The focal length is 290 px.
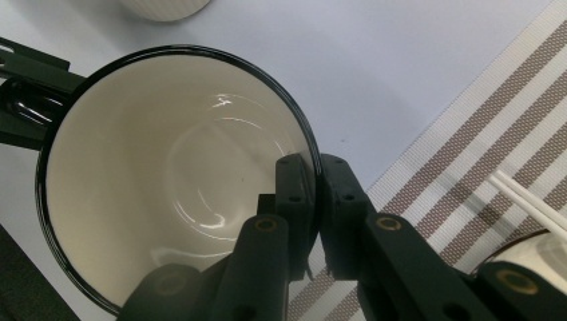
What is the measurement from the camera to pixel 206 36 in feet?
0.70

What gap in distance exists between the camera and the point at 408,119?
0.20 meters

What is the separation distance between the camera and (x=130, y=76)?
0.08 meters

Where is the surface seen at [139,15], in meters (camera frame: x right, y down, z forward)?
(-0.102, -0.103, 0.205)

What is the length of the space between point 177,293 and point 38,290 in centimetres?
23.6

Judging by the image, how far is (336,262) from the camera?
0.255ft

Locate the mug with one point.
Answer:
(173, 174)

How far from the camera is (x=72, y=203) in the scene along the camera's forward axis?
0.08m

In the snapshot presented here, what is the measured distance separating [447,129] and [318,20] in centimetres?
11.6

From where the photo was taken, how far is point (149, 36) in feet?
0.71

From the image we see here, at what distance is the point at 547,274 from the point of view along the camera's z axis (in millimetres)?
174

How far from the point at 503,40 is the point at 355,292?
197mm

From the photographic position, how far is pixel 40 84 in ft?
0.31

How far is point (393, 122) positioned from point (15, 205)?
27.7cm

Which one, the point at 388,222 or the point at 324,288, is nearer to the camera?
the point at 388,222

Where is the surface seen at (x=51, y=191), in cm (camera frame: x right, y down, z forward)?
(-5.9, 0.8, 7.3)
